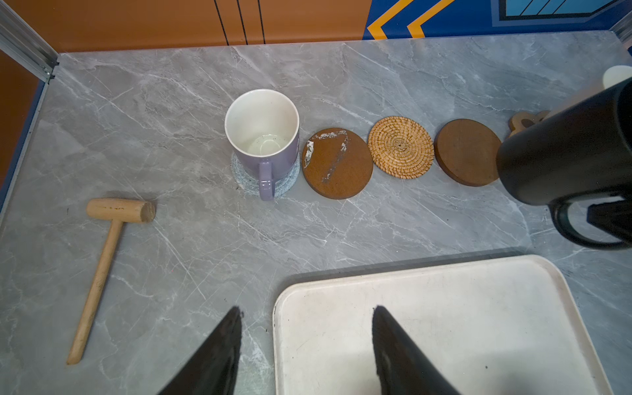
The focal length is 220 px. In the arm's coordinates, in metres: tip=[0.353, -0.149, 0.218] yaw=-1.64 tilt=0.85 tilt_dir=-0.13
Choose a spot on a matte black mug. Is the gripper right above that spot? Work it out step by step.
Matte black mug: pixel (565, 162)
Going straight down, the gripper lands at: (299, 298)
Gap right in the image ≈ 0.224 m
Gap up in the image ≈ 0.105 m
Image right, in the arm's axes = (cos(yaw), sin(yaw)) = (cos(-1.64), sin(-1.64)) = (-0.069, -0.998)
Image up, in the arm's axes = (-sin(yaw), cos(yaw)) = (0.998, -0.069)
Move = gap right × image right + gap up × image up = 0.224 × (-0.069, -0.998) + 0.105 × (0.998, -0.069) = (0.089, -0.231) m
New position = tip + move = (0.353, -0.149) + (0.089, -0.231) = (0.442, -0.380) m
Distance to move = √(0.089² + (-0.231)²) = 0.248 m
Lined up (within 0.02 m)? 0.248 ≥ 0.02, so no
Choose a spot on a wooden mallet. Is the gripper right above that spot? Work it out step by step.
Wooden mallet: pixel (117, 210)
Going straight down, the gripper lands at: (299, 298)
Gap right in the image ≈ -0.236 m
Gap up in the image ≈ 0.100 m
Image right, in the arm's axes = (cos(yaw), sin(yaw)) = (cos(-1.64), sin(-1.64)) = (-0.069, -0.998)
Image up, in the arm's axes = (-sin(yaw), cos(yaw)) = (0.998, -0.069)
Move = gap right × image right + gap up × image up = -0.236 × (-0.069, -0.998) + 0.100 × (0.998, -0.069) = (0.116, 0.229) m
New position = tip + move = (0.353, -0.149) + (0.116, 0.229) = (0.469, 0.080) m
Distance to move = √(0.116² + 0.229²) = 0.257 m
Lined up (within 0.02 m)? 0.257 ≥ 0.02, so no
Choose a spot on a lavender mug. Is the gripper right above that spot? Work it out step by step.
Lavender mug: pixel (262, 116)
Going straight down, the gripper lands at: (299, 298)
Gap right in the image ≈ -0.055 m
Gap up in the image ≈ 0.217 m
Image right, in the arm's axes = (cos(yaw), sin(yaw)) = (cos(-1.64), sin(-1.64)) = (-0.069, -0.998)
Image up, in the arm's axes = (-sin(yaw), cos(yaw)) = (0.998, -0.069)
Move = gap right × image right + gap up × image up = -0.055 × (-0.069, -0.998) + 0.217 × (0.998, -0.069) = (0.220, 0.040) m
New position = tip + move = (0.353, -0.149) + (0.220, 0.040) = (0.573, -0.109) m
Distance to move = √(0.220² + 0.040²) = 0.224 m
Lined up (within 0.02 m)? 0.224 ≥ 0.02, so no
